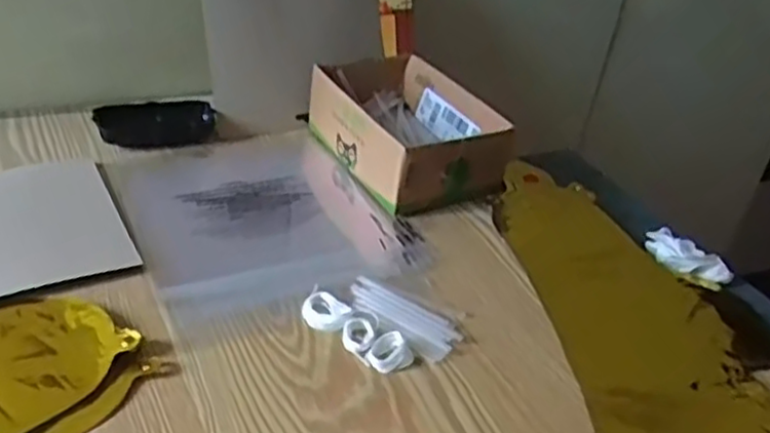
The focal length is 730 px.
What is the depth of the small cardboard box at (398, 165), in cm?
72.6
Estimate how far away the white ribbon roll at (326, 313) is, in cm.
52.8
